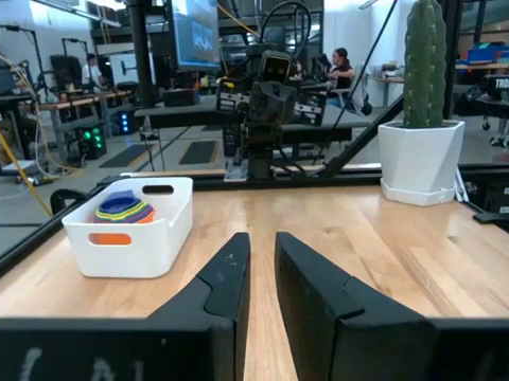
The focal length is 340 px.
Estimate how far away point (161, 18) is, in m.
1.15
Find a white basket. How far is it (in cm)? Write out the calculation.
Location: (140, 259)
Endpoints: (65, 228), (190, 228)
Apparent span = 190 - 65 = 125 px
Real span: about 17.2 cm
Depth = focal length * real span / apparent span = 340 * 17.2 / 125 = 46.8 cm
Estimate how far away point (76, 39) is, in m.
5.25
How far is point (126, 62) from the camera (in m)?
5.16
